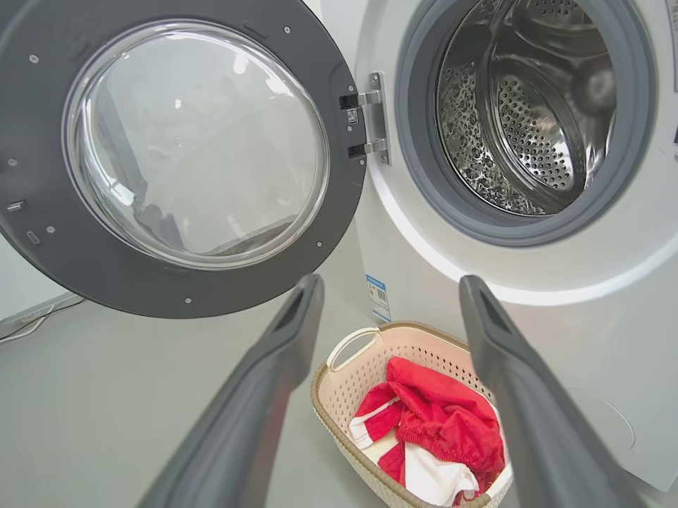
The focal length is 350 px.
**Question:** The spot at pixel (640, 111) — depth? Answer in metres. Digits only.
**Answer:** 0.278

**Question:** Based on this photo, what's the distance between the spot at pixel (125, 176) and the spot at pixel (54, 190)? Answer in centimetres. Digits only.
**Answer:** 6.7

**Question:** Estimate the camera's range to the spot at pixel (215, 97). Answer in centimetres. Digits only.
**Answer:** 39.6

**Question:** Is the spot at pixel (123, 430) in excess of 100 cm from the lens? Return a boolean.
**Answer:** false

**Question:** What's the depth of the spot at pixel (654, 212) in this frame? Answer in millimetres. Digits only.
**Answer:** 296

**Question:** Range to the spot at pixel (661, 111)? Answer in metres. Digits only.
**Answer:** 0.269

